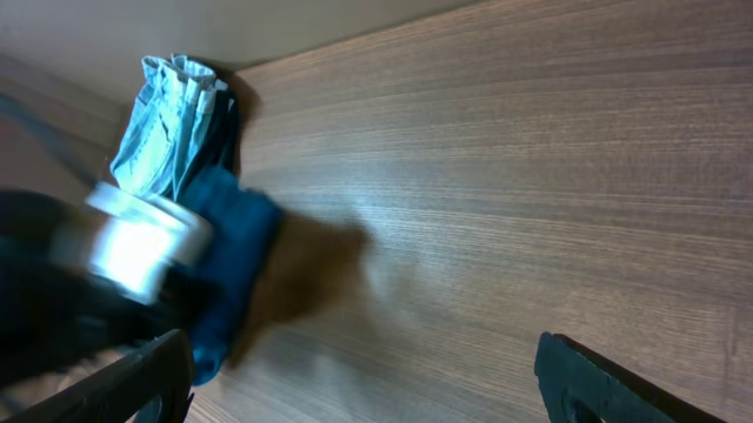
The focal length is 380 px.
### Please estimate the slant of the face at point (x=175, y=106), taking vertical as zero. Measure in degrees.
73

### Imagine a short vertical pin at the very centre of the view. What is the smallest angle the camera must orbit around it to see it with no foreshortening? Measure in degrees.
53

